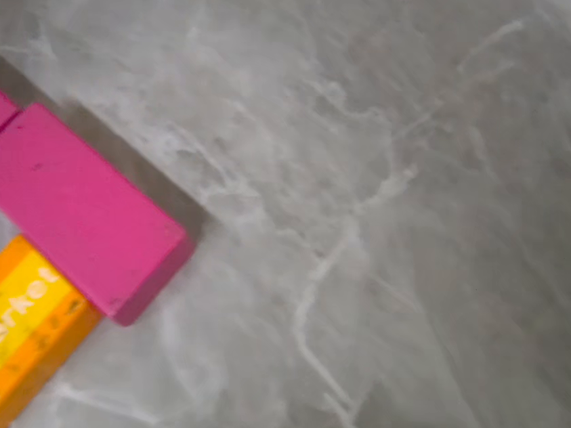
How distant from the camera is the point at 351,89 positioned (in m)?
0.15

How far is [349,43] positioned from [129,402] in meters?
0.12

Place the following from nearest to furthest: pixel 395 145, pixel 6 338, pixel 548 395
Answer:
pixel 6 338 → pixel 548 395 → pixel 395 145

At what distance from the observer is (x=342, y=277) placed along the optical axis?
13.0 cm

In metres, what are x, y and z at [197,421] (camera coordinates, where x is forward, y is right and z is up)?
(0.112, -0.023, -0.051)

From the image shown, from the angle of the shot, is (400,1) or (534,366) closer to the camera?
(534,366)

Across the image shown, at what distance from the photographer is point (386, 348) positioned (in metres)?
0.12

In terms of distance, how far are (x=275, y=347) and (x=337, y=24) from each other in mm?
100

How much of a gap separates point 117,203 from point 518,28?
0.13 m

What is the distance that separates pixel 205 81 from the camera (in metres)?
0.15

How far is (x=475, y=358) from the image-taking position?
125mm

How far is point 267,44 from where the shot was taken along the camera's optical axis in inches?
6.20

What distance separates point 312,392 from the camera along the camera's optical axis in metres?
0.12

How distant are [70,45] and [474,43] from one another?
13.0 cm

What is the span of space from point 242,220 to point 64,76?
76 millimetres

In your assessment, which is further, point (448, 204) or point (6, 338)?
point (448, 204)

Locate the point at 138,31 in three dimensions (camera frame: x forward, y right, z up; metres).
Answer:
(0.156, -0.050, 0.056)

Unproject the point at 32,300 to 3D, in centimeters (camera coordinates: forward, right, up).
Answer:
(10.6, -6.4, -2.0)

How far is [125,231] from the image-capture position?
4.52 inches

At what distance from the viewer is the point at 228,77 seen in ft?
0.50

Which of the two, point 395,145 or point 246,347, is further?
point 395,145

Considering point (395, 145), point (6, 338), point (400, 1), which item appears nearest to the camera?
point (6, 338)

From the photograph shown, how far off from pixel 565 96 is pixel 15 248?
164mm
